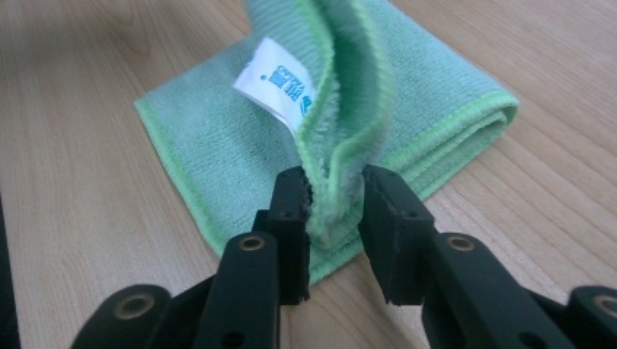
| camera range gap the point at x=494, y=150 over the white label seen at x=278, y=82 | 0.8 inches |
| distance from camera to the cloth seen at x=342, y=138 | 3.8 inches |
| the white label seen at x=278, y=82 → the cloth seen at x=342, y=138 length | 1.3 inches |
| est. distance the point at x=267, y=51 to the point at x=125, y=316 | 3.7 inches |
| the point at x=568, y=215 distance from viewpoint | 4.5 inches |
